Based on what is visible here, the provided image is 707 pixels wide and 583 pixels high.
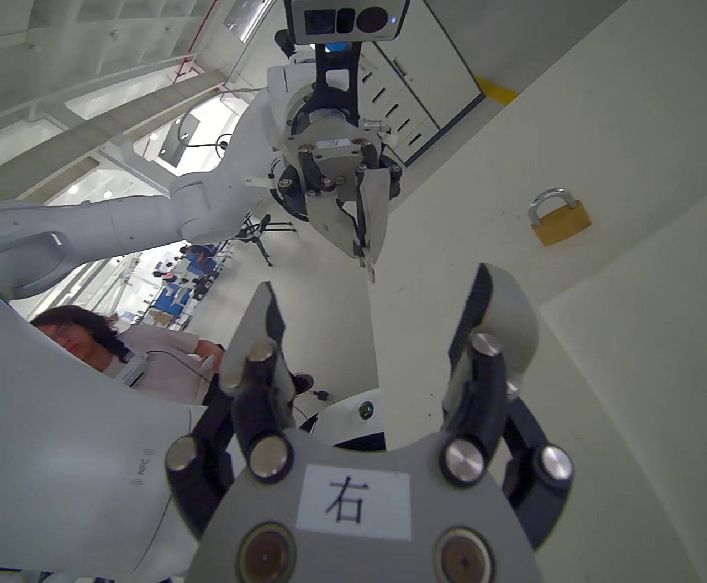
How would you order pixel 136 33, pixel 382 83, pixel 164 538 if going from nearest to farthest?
pixel 164 538 < pixel 382 83 < pixel 136 33

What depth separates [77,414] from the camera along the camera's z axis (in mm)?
263

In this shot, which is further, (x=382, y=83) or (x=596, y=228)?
(x=382, y=83)

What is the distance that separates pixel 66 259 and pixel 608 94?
74.4cm

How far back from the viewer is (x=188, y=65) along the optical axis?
4281 mm

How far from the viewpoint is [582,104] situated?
1.001 ft

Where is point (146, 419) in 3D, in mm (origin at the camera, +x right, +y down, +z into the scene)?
(-266, 181, 318)

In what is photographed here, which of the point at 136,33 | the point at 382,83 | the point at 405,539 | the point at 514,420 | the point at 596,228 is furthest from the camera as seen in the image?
the point at 136,33

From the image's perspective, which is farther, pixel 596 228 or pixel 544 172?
pixel 544 172

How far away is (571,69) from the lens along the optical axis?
34.5 centimetres

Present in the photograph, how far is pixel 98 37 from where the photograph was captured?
2.743 meters

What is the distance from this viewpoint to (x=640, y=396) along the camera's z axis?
0.158 m

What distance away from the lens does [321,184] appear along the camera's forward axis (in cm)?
16.7

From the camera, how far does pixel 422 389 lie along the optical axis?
29.2 centimetres

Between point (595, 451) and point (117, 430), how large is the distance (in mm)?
457

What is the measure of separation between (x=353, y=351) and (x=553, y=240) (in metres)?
1.489

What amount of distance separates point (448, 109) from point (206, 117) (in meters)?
4.131

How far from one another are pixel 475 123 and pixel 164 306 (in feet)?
15.436

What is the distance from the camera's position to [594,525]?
144mm

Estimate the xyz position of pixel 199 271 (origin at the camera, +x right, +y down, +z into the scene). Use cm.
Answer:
(-257.7, -10.6, 432.3)

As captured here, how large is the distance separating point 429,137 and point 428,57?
522mm

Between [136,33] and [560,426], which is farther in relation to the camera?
[136,33]

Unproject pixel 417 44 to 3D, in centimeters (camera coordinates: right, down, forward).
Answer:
(41.0, -154.5, 168.4)
